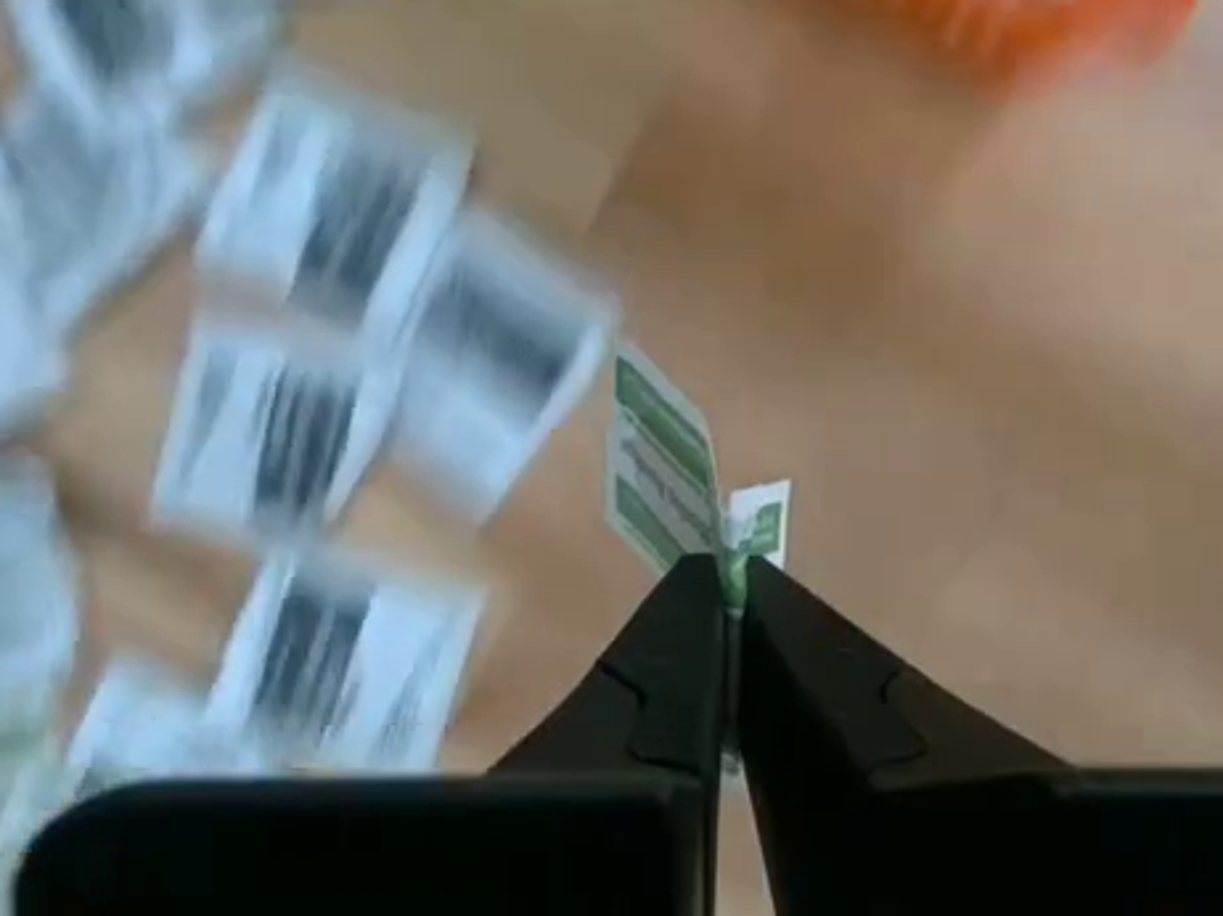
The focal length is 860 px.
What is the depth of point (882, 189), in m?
0.21
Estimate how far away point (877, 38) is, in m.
0.21
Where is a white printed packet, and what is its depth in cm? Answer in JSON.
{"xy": [350, 641], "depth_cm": 20.8}
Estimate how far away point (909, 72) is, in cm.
21.3
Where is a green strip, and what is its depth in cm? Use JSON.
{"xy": [673, 438], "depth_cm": 12.3}
